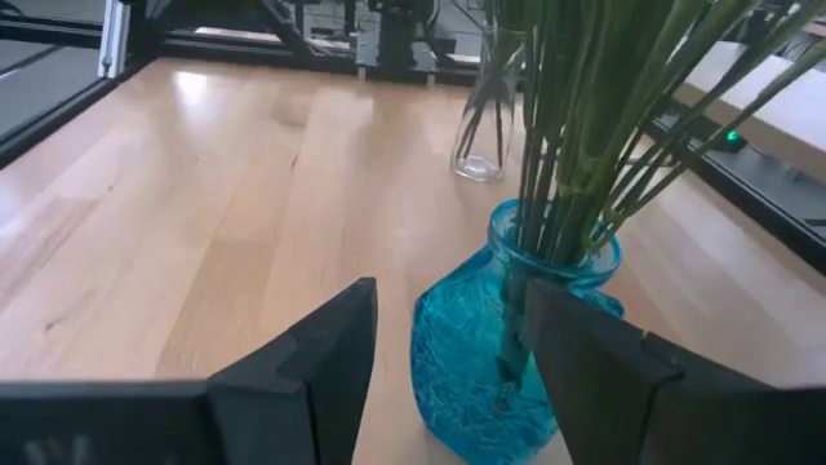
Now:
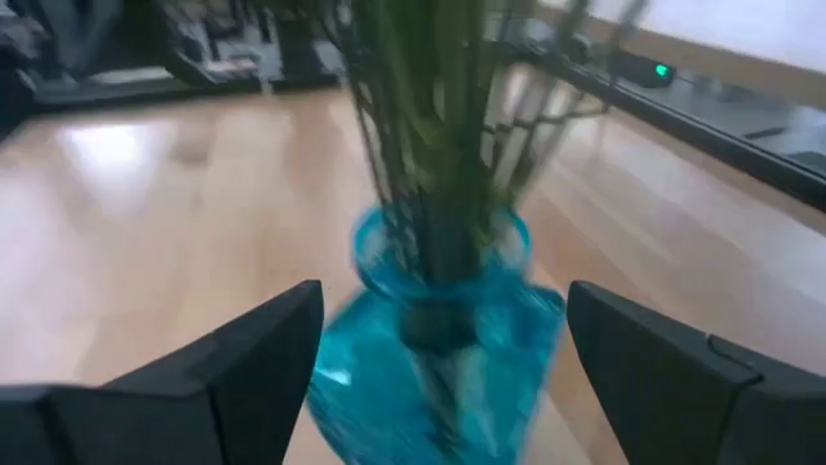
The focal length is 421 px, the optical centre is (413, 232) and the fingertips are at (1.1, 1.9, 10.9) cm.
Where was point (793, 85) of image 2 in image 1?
out of view
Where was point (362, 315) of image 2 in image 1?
[476, 267]
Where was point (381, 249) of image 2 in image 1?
[507, 228]
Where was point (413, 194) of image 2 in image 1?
[548, 200]
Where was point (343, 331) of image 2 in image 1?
[456, 278]
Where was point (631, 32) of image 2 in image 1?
[712, 101]
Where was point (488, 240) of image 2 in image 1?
[593, 246]
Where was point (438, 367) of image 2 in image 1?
[517, 324]
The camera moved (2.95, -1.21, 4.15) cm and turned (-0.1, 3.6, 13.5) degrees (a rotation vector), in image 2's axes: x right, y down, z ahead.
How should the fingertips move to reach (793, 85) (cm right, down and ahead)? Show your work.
Match in image 1: out of view, so can't triangulate
Estimated depth: about 15.1 cm
Right of the camera: about 13.8 cm
Down from the camera: about -5.3 cm
Offset = (right, down, depth) - fingertips = (13.8, -5.3, 15.1) - (1.1, 1.9, 10.9) = (12.7, -7.2, 4.2) cm
Between the fingers? no
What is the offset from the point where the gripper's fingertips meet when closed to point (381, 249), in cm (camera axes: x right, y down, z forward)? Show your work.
Match in image 1: (507, 228)
Lens distortion: small
Corrected for the turn = (507, 228) rotated by (0.1, -3.6, -13.5) degrees = (476, 209)
Parallax in x = 476 - 381 = 95 px
Pixels from centre = 476 - 413 = 63 px
Depth = (focal length * move right - pixels from centre * move ahead) / parallax = (421 * 2.95 - 63 * 4.15) / 95 = (1241.95 - 261.45) / 95 = 980.5 / 95 = 10.3 cm
Right of the camera = (x - centre x) * depth / focal length = (381 - 413) * 10.3 / 421 = -0.8 cm
Down from the camera = (y - centre y) * depth / focal length = (249 - 232) * 10.3 / 421 = 0.4 cm
Offset = (right, down, depth) - fingertips = (-0.8, 0.4, 10.3) - (1.1, 1.9, 10.9) = (-1.9, -1.5, -0.6) cm
Between the fingers? maybe
